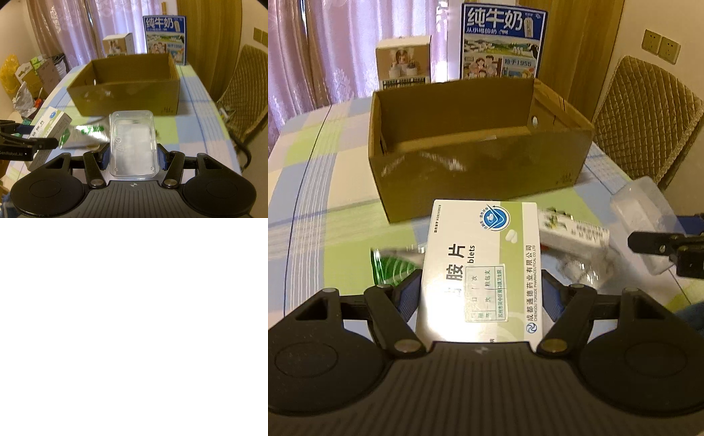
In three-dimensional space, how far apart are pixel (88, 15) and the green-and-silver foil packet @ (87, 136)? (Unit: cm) 154
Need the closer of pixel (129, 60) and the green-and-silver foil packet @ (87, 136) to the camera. green-and-silver foil packet @ (87, 136)
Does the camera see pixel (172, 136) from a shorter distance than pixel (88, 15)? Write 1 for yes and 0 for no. 1
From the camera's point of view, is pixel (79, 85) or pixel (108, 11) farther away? pixel (108, 11)
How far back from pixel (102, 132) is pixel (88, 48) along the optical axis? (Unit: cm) 110
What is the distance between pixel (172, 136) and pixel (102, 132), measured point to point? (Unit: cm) 19
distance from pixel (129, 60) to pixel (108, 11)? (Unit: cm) 125
